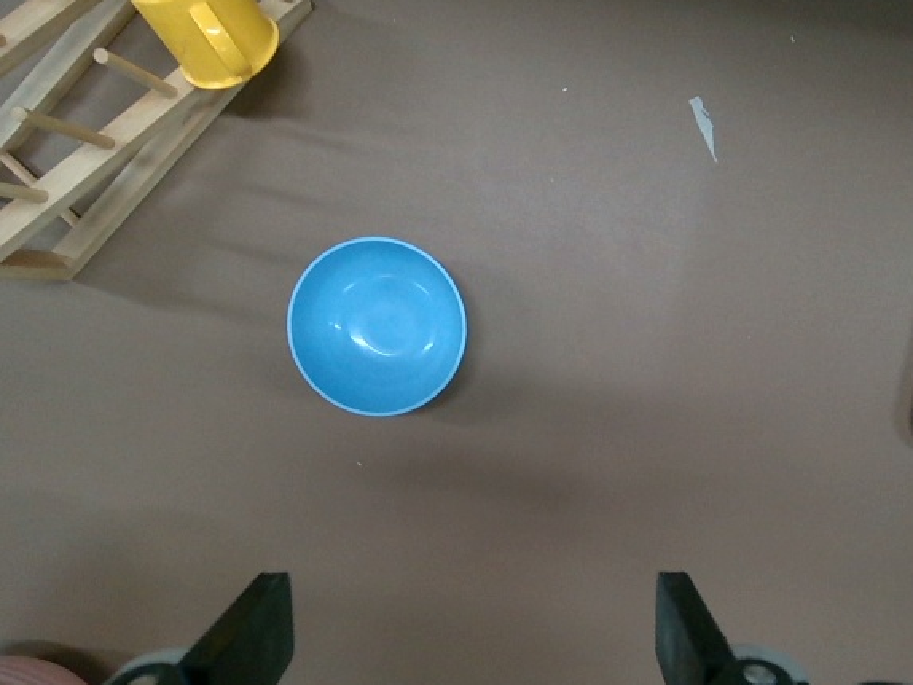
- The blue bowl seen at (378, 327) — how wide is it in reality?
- 0.137m
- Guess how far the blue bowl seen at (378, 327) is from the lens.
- 0.503m
